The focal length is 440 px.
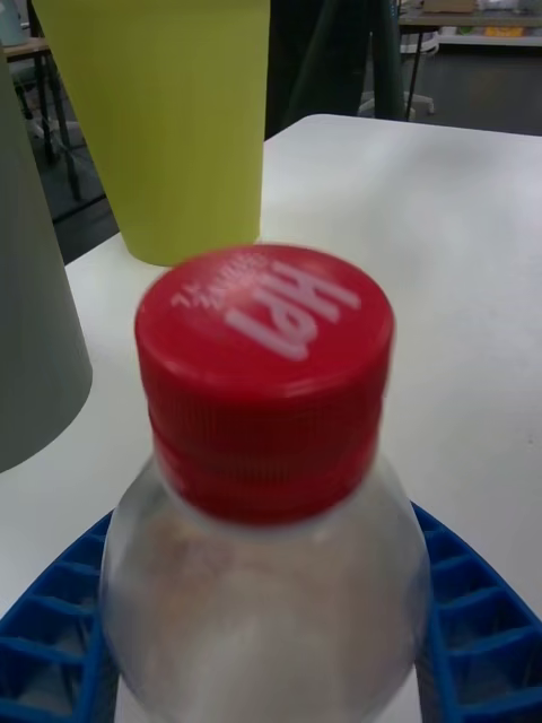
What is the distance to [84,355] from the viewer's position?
1.081 feet

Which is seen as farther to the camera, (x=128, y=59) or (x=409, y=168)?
(x=409, y=168)

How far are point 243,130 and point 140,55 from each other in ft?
0.353

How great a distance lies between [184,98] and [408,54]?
4.037m

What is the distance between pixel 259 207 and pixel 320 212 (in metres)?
0.103

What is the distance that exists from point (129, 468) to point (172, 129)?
277mm

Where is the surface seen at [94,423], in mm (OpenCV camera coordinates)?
(-126, 43, 319)

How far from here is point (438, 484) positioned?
277 mm

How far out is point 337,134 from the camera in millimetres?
799

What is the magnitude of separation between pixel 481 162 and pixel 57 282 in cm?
67.1

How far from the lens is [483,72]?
163.44 inches

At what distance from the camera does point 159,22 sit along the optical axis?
0.312 m

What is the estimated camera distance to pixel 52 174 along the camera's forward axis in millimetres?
2810

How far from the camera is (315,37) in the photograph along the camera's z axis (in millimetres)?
1181

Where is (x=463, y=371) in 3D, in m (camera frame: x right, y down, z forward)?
(0.153, 0.006, 0.349)

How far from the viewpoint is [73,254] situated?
2061mm

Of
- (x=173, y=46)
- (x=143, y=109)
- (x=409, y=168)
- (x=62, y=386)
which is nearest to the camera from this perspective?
(x=62, y=386)

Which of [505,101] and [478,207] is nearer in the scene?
[478,207]

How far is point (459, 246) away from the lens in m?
0.492

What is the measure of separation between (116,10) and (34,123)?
3.247m

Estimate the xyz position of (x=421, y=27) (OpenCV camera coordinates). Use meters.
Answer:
(1.064, -2.349, 3.069)

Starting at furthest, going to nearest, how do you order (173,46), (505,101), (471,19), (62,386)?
(505,101)
(471,19)
(173,46)
(62,386)

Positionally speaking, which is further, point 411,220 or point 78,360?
point 411,220
